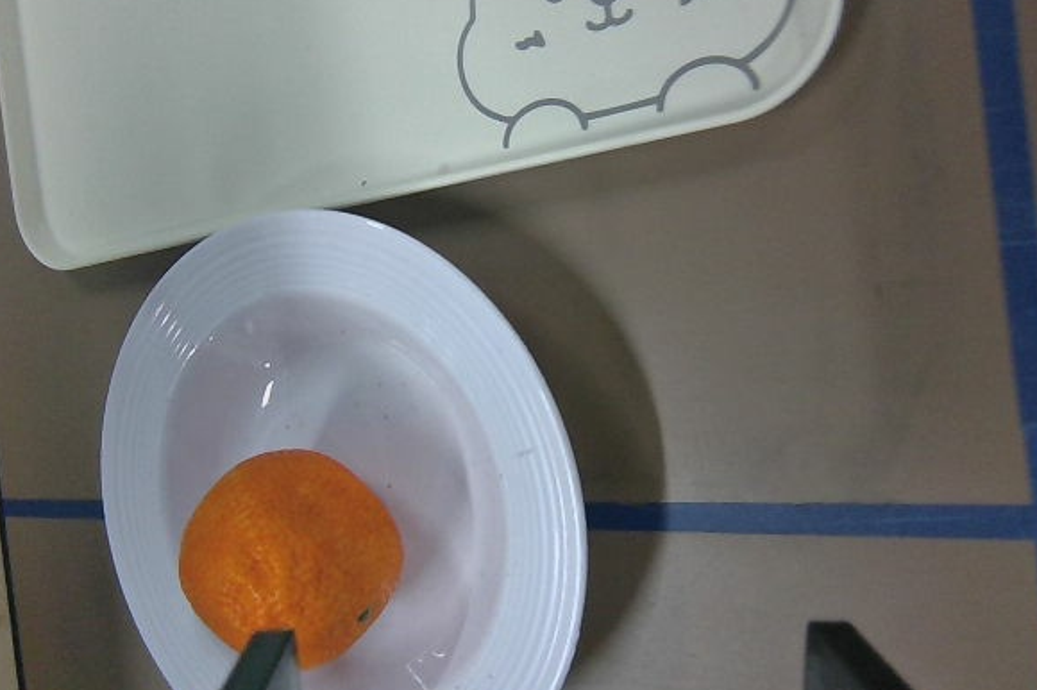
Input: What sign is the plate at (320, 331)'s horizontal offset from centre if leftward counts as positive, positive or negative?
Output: Positive
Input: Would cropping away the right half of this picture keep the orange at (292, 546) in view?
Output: Yes
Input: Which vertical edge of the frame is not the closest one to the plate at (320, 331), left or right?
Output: Right
